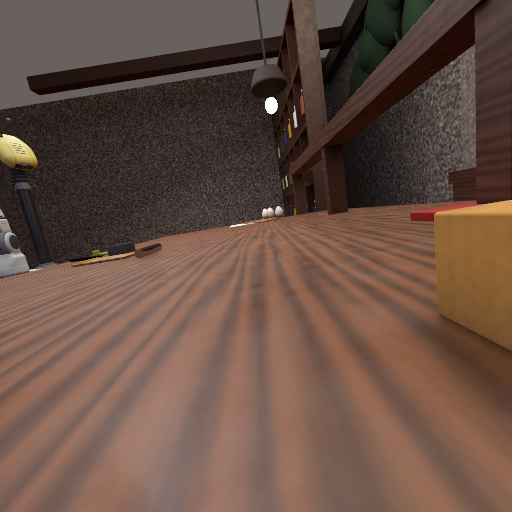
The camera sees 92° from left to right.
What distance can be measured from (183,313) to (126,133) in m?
5.386

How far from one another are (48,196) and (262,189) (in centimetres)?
404.2

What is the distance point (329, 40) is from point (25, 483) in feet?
15.388

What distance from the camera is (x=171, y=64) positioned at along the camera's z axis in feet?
11.256

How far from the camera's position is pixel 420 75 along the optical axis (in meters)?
0.694

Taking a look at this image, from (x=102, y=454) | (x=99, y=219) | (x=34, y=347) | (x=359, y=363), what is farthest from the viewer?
(x=99, y=219)

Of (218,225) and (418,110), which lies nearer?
(418,110)

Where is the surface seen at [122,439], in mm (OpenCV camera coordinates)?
(-50, 69, 93)

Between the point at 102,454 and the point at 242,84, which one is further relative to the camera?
the point at 242,84

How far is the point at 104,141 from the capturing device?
4.521 metres

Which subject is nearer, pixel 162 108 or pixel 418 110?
pixel 418 110

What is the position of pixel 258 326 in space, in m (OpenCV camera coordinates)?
(0.002, 0.048, 0.167)

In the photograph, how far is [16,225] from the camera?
471.8 centimetres

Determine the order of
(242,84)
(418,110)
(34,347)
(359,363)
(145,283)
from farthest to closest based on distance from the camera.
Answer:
(242,84)
(418,110)
(145,283)
(34,347)
(359,363)

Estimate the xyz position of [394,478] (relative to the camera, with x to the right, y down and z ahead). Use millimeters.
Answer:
(37, 59, 66)

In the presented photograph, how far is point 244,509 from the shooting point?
0.064 meters

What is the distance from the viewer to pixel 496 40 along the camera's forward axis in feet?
1.422

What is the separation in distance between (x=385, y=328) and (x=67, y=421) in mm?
161

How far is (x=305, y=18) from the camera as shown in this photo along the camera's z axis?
2109 mm

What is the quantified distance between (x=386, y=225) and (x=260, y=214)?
4.317 m

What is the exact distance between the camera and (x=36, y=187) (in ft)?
15.145

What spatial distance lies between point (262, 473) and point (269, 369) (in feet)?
0.158

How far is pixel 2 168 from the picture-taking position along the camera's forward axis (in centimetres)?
454.4
